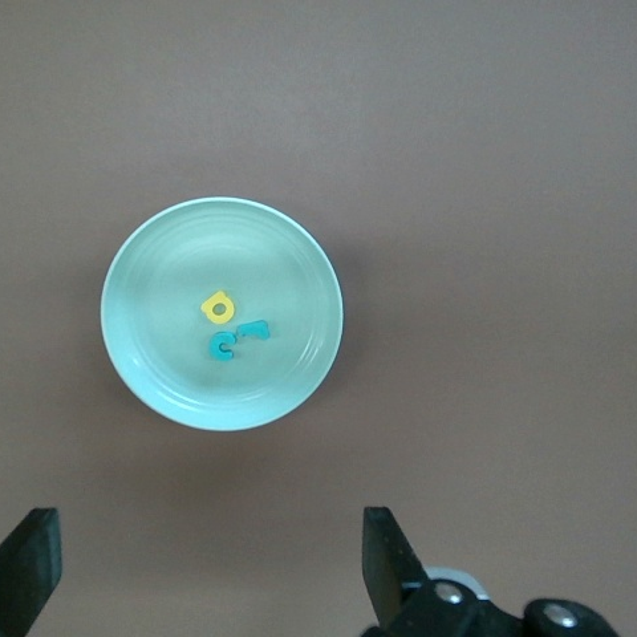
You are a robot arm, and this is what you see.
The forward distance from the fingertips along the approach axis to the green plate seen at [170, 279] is 27 centimetres.
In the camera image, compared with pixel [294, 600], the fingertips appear higher.
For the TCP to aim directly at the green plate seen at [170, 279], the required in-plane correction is 5 centimetres left and 8 centimetres up.
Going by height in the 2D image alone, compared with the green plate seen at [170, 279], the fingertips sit lower.
